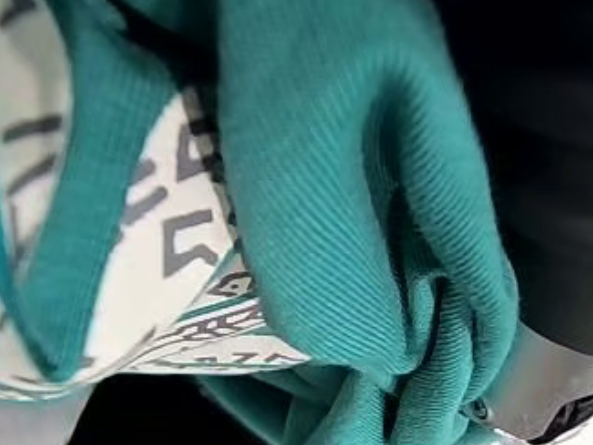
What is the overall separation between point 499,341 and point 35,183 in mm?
60

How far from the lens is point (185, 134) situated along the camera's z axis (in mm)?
63

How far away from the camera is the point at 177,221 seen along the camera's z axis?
0.066 meters

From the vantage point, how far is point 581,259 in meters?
0.070

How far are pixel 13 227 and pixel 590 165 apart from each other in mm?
69

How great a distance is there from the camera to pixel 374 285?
64mm

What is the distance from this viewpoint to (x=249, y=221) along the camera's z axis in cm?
6.2

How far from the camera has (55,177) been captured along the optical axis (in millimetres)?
65

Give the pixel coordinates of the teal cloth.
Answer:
[345, 194]

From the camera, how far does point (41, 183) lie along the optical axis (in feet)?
0.216

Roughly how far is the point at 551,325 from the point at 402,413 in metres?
0.026

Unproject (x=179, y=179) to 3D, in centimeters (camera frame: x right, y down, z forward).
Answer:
(-1.3, -0.5, 6.5)

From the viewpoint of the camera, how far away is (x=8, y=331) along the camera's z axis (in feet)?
0.237

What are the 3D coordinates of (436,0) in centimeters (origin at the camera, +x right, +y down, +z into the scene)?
(1.5, -2.4, 6.1)
